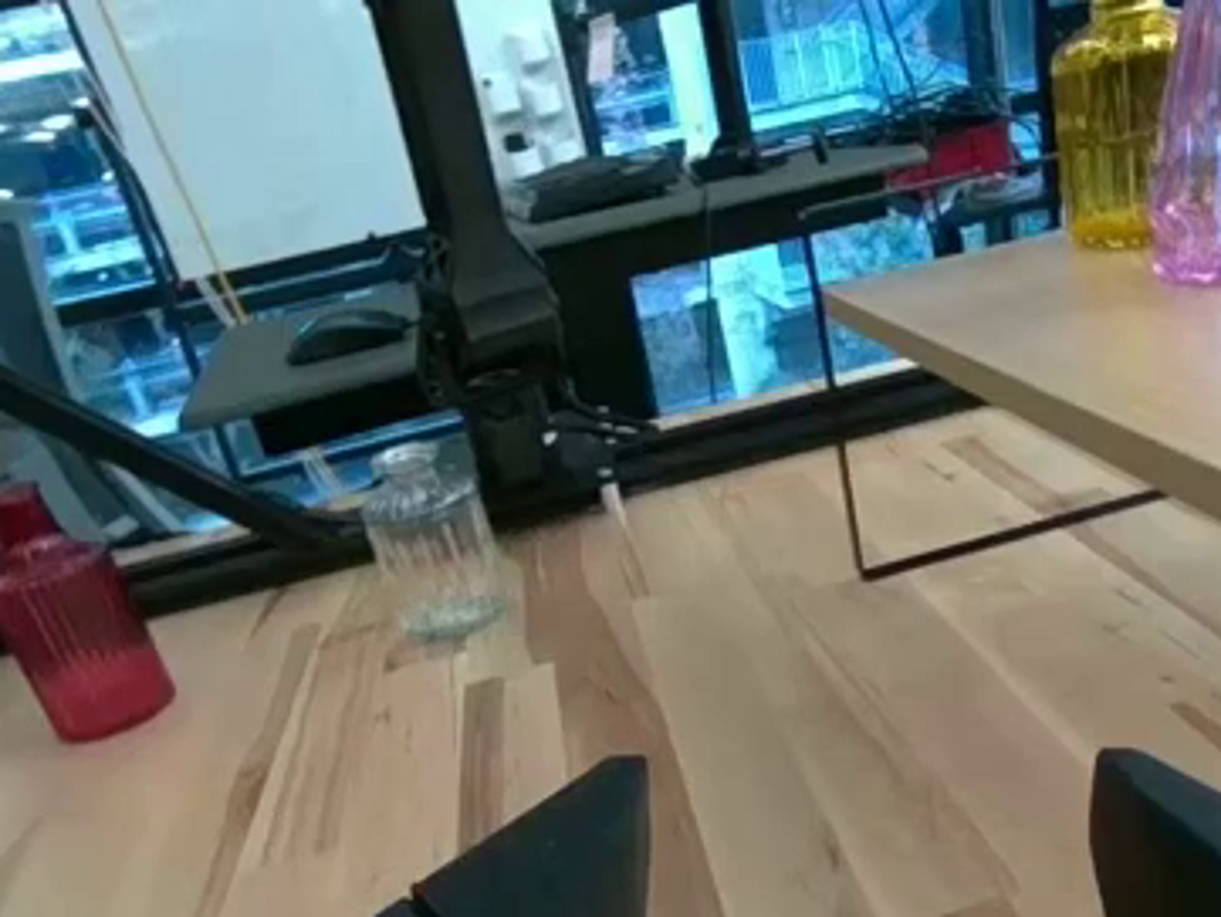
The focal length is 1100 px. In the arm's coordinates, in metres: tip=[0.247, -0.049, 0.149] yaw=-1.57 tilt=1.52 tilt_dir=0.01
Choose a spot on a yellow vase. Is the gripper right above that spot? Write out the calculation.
Yellow vase: at (1117, 120)
Where the gripper would land: below the image
Error right in the image ≈ 0.131 m
Error up in the image ≈ 0.375 m
Image right, in the arm's axes = (cos(yaw), sin(yaw)) = (cos(-1.57), sin(-1.57)) = (0.001, -1.000)
Image up, in the arm's axes = (-sin(yaw), cos(yaw)) = (1.000, 0.001)
Move = error right · image right + error up · image up = 0.131 · (0.001, -1.000) + 0.375 · (1.000, 0.001) = (0.375, -0.131) m
Goal = tip + move = (0.247, -0.049) + (0.375, -0.131) = (0.622, -0.180) m
Length of the move = √(0.375² + (-0.131)²) = 0.397 m
Lined up (within 0.02 m)? 0.397 ≥ 0.02, so no
